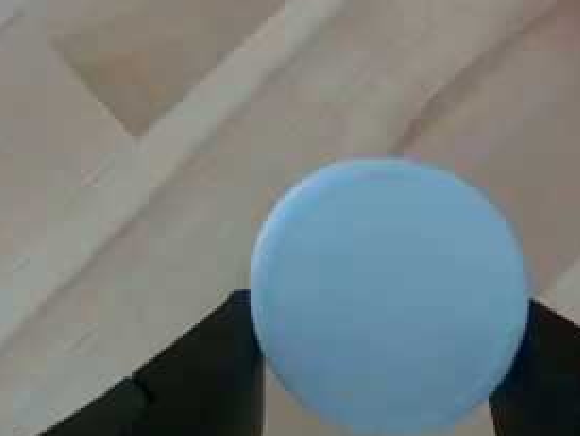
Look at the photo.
[INFO] width (the white cap): 0.034 m
